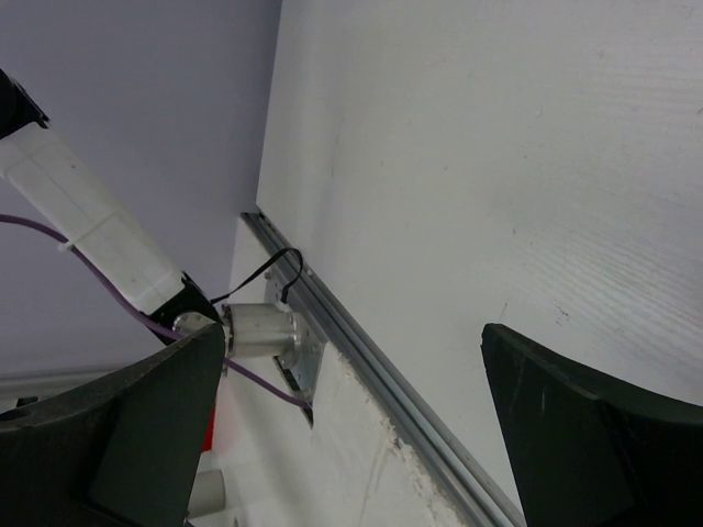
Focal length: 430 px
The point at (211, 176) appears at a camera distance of 71.2cm.
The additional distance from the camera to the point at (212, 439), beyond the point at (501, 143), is 72.1cm.
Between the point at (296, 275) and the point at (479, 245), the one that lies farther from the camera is the point at (296, 275).
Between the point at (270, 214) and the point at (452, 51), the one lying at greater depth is the point at (270, 214).
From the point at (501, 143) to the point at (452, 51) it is 8.6cm.
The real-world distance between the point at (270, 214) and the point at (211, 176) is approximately 15.5cm.
